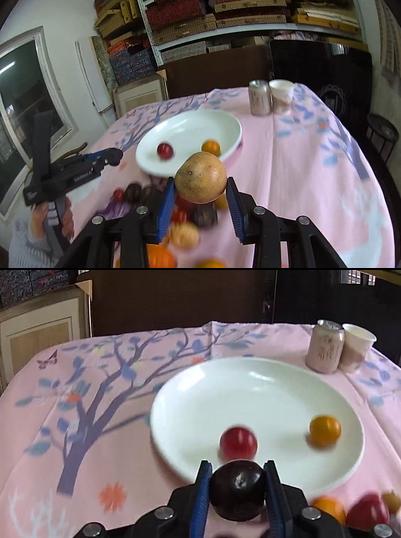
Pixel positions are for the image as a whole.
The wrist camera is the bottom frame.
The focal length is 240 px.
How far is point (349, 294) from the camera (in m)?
1.049
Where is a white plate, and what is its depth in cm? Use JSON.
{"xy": [201, 402], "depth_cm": 32.2}
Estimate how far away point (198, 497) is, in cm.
9.1
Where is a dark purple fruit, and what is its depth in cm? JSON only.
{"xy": [238, 495], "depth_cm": 10.6}
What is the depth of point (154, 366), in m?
0.399
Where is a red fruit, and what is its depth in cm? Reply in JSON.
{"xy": [238, 442], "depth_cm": 23.1}
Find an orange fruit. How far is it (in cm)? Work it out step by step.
Location: (324, 430)
Opposite edges: (320, 450), (328, 415)
Apparent size = sqrt((328 - 320)^2 + (450 - 415)^2) = 36 px
Actual size: about 4.1 cm
Depth = focal length * actual size / apparent size = 240 * 4.1 / 36 = 27.3 cm
